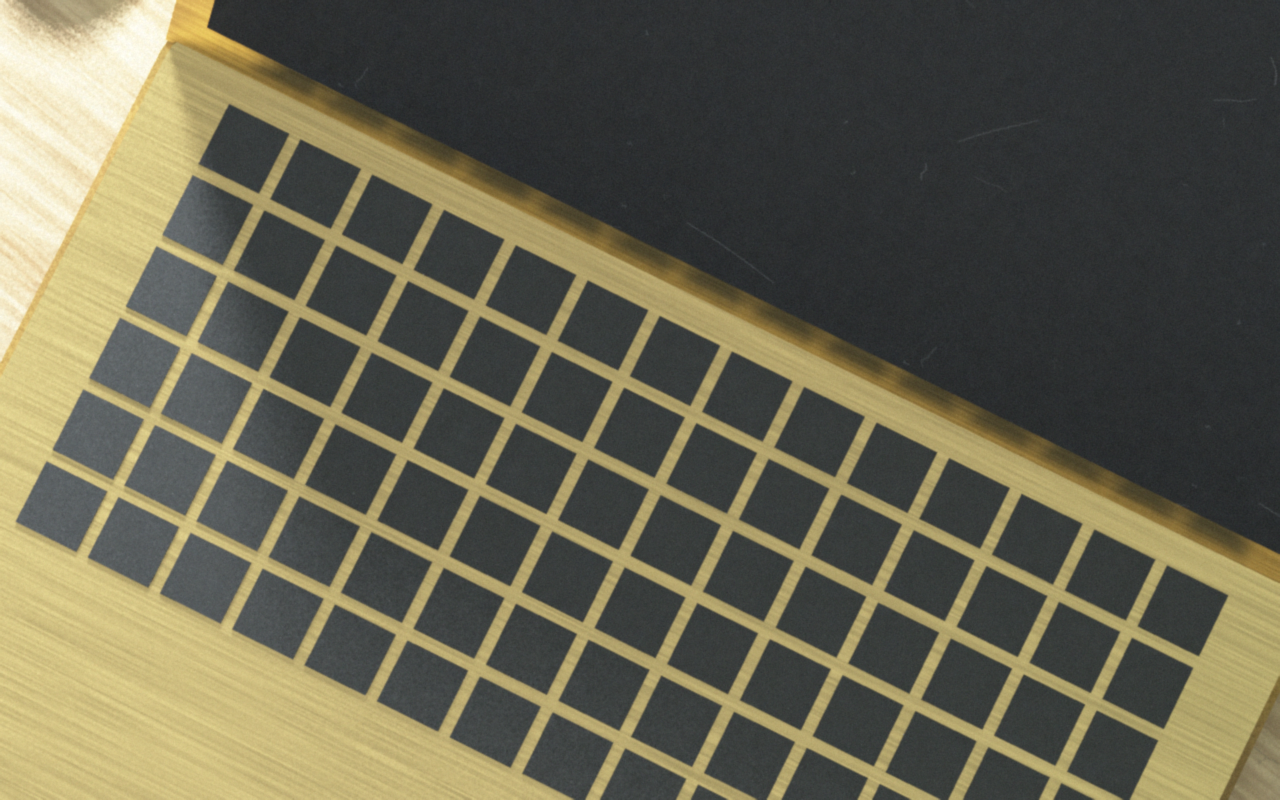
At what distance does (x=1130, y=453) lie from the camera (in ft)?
3.841

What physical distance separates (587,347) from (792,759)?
10.8 centimetres

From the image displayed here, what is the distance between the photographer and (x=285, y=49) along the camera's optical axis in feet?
3.883

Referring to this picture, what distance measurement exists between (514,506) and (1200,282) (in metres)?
0.174

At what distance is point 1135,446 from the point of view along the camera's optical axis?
1.169 meters

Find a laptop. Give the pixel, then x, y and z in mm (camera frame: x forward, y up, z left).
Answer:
[657, 408], at (1186, -2, -4)

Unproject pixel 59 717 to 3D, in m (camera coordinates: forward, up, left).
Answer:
(1.179, -0.074, 0.136)

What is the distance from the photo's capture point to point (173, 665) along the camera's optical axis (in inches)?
46.47

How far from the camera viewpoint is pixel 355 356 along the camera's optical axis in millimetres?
1188

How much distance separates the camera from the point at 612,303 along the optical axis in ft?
3.902

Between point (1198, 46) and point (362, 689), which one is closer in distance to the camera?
point (1198, 46)

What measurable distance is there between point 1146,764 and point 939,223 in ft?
0.458

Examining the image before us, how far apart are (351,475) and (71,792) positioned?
0.099 m

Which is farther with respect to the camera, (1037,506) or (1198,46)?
(1037,506)

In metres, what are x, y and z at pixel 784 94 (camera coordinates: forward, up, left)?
(1.132, 0.069, -0.032)

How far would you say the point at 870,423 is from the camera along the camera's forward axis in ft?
3.895

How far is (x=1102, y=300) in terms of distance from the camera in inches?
44.85
